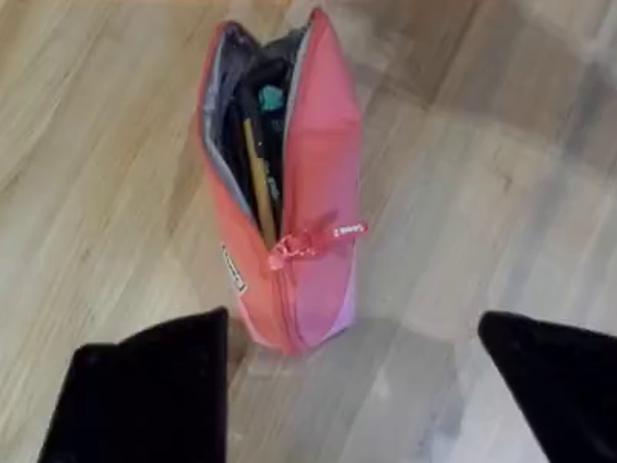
Can you estimate how long the bag @ column 306, row 167 is? Report lengths in inches. Reply in plain English.
The longest measurement of the bag @ column 306, row 167 is around 8.6 inches.
